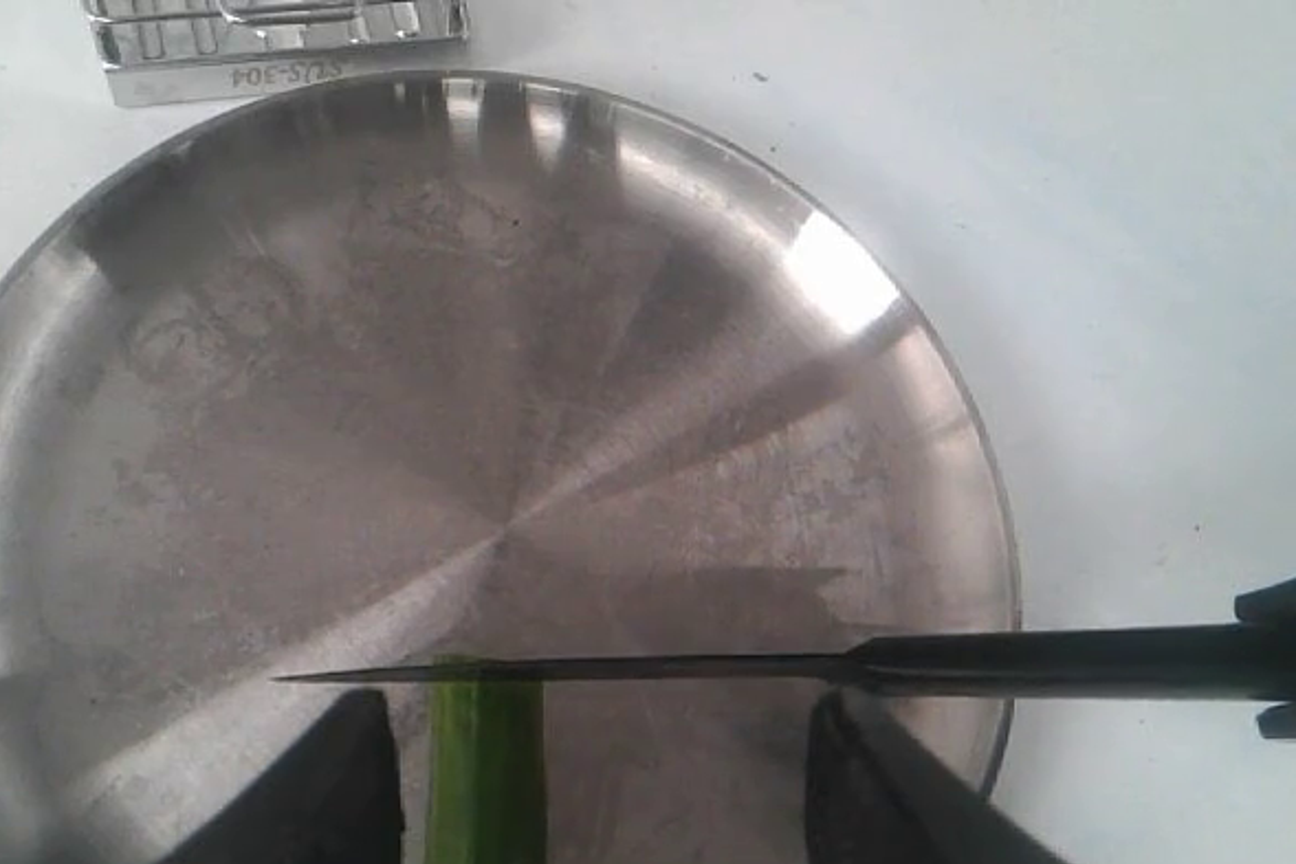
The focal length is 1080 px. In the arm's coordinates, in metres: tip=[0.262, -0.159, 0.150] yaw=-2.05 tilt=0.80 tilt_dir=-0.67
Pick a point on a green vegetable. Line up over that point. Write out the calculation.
Green vegetable: at (485, 838)
Spot straight below the gripper: (484, 859)
Gap right in the image ~ -0.001 m
Gap up in the image ~ 0.004 m
Image right, in the arm's axes = (cos(yaw), sin(yaw)) = (cos(-2.05), sin(-2.05)) = (-0.461, -0.887)
Image up, in the arm's axes = (-sin(yaw), cos(yaw)) = (0.887, -0.461)
Move = gap right * image right + gap up * image up = -0.001 * (-0.461, -0.887) + 0.004 * (0.887, -0.461) = (0.004, -0.001) m
Target = tip + move = (0.262, -0.159) + (0.004, -0.001) = (0.266, -0.160) m
Length of the move = sqrt(0.004**2 + (-0.001)**2) = 0.004 m
Lined up before the move (within 0.02 m)? 0.004 < 0.02, so yes
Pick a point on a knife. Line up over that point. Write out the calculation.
Knife: at (769, 665)
Spot straight below the gripper: (484, 859)
Gap right in the image ~ 0.070 m
Gap up in the image ~ 0.049 m
Image right, in the arm's axes = (cos(yaw), sin(yaw)) = (cos(-2.05), sin(-2.05)) = (-0.461, -0.887)
Image up, in the arm's axes = (-sin(yaw), cos(yaw)) = (0.887, -0.461)
Move = gap right * image right + gap up * image up = 0.070 * (-0.461, -0.887) + 0.049 * (0.887, -0.461) = (0.011, -0.085) m
Target = tip + move = (0.262, -0.159) + (0.011, -0.085) = (0.273, -0.244) m
Length of the move = sqrt(0.011**2 + (-0.085)**2) = 0.086 m
Lined up before the move (within 0.02 m)? 0.086 >= 0.02, so no
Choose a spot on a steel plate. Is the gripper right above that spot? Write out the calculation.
Steel plate: at (438, 330)
Spot straight below the gripper: (484, 859)
Gap right in the image ~ -0.017 m
Gap up in the image ~ 0.137 m
Image right, in the arm's axes = (cos(yaw), sin(yaw)) = (cos(-2.05), sin(-2.05)) = (-0.461, -0.887)
Image up, in the arm's axes = (-sin(yaw), cos(yaw)) = (0.887, -0.461)
Move = gap right * image right + gap up * image up = -0.017 * (-0.461, -0.887) + 0.137 * (0.887, -0.461) = (0.129, -0.048) m
Target = tip + move = (0.262, -0.159) + (0.129, -0.048) = (0.391, -0.207) m
Length of the move = sqrt(0.129**2 + (-0.048)**2) = 0.138 m
Lined up (within 0.02 m)? 0.138 >= 0.02, so no
